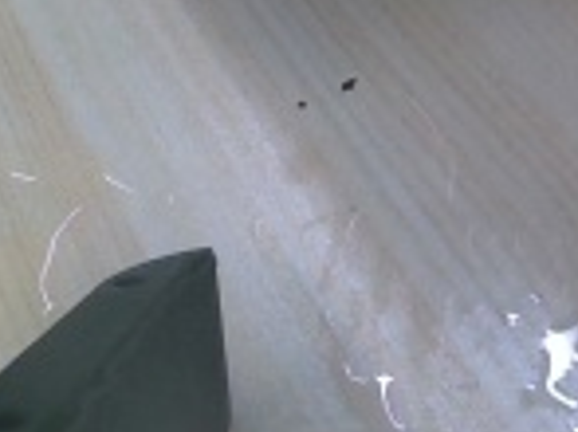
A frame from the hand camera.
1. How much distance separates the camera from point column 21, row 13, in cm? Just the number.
15.0
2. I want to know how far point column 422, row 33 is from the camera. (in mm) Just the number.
133
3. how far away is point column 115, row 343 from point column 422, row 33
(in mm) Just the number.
78
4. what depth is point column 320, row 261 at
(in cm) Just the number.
11.5
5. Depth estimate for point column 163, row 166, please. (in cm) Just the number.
12.9
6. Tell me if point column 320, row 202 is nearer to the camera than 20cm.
yes
